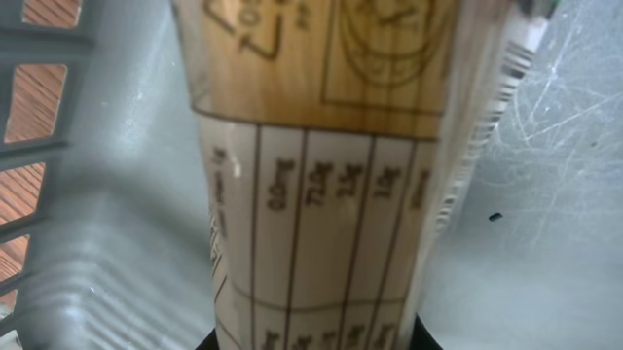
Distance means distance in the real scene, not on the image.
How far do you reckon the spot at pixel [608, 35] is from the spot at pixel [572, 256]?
Straight line: 75 mm.
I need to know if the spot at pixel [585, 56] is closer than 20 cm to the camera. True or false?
true
